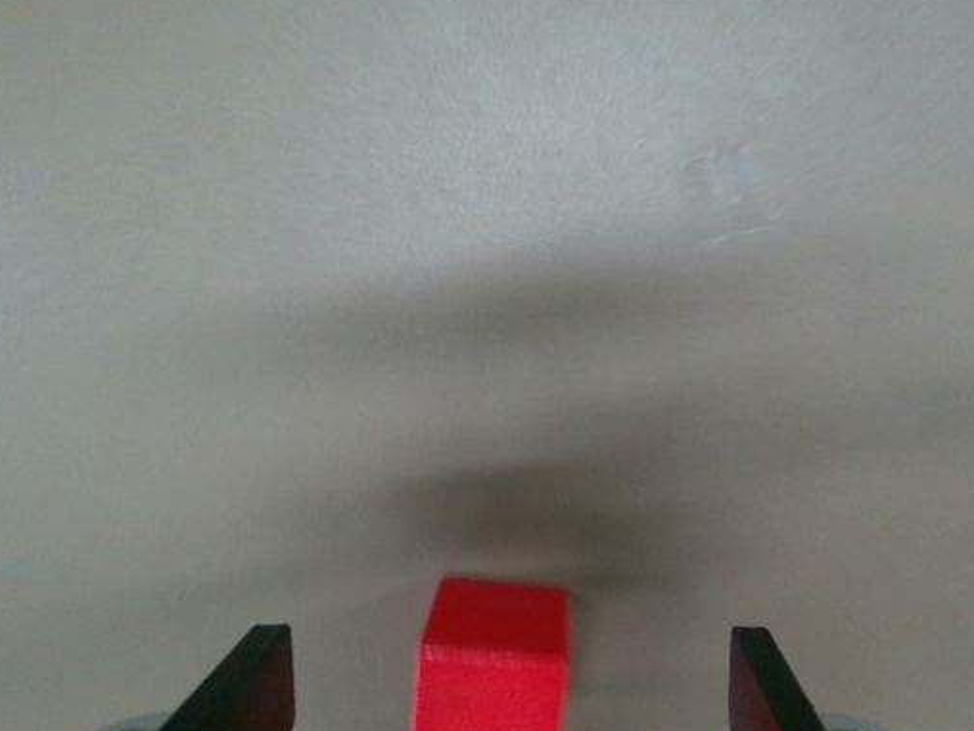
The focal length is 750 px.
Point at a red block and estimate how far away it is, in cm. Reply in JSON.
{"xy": [497, 637], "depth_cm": 25.4}
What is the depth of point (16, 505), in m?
0.280
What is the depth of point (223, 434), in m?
0.275
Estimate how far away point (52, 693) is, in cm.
29.7
